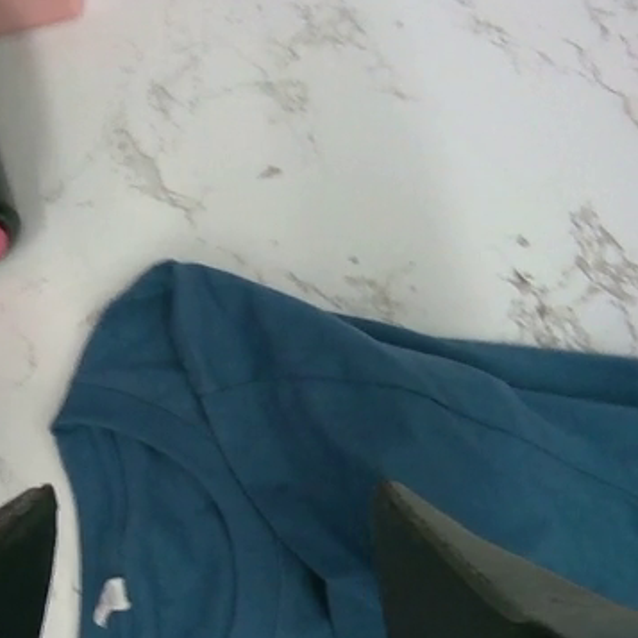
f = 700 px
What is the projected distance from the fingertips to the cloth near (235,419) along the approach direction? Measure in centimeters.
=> 12.0
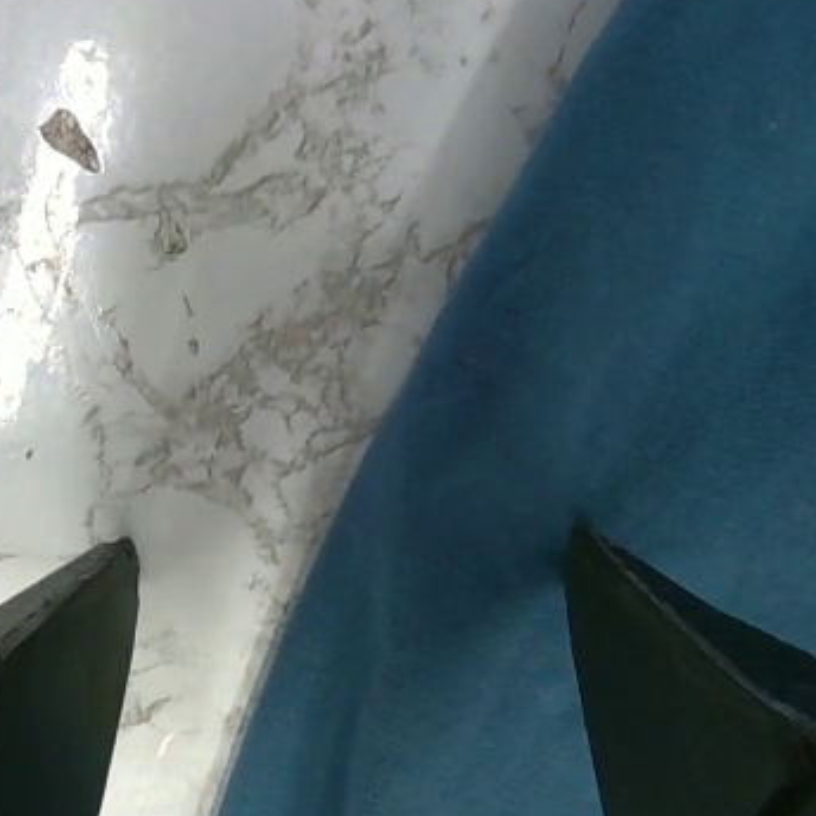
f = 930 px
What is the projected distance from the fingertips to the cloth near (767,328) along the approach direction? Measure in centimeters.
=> 2.3
